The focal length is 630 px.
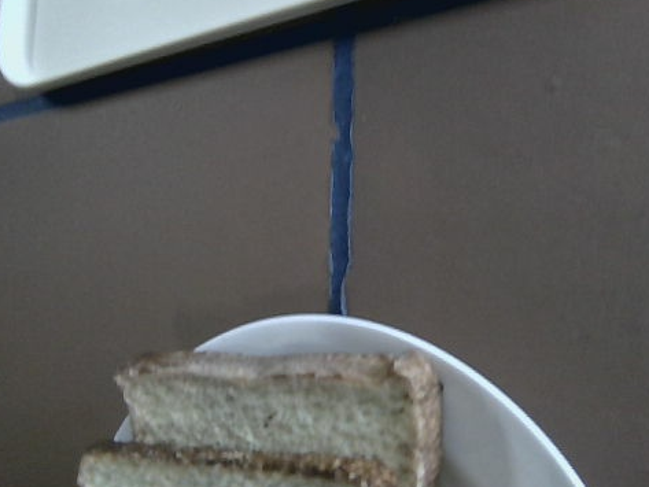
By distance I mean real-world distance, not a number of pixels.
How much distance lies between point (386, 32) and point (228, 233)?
4.26 inches

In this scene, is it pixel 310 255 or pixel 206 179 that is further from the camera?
pixel 206 179

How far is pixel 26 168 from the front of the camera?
0.360m

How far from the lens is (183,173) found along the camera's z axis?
0.301 m

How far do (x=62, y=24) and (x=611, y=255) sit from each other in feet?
1.053

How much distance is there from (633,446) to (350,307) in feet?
0.353

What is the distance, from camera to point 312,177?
0.873 feet

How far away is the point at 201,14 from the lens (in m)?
0.314

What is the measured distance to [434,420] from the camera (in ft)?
0.653

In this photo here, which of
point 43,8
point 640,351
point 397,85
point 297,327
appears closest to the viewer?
point 640,351

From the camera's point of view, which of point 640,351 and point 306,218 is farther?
point 306,218

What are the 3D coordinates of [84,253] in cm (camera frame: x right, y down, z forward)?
(-12.2, 0.5, 32.4)

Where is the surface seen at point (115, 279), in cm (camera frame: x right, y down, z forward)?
(-10.1, 1.7, 31.0)

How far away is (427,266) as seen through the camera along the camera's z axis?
0.769ft

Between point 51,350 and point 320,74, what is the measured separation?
0.631 feet

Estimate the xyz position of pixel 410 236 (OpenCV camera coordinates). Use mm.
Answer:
(33, -3, 240)

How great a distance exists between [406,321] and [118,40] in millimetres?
223

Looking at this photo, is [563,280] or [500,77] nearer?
[563,280]

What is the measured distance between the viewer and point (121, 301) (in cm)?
30.6

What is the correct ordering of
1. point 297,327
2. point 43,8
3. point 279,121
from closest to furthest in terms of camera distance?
point 297,327 → point 279,121 → point 43,8

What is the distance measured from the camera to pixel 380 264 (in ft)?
0.800

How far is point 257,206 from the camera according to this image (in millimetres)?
277

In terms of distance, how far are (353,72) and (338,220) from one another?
0.063m
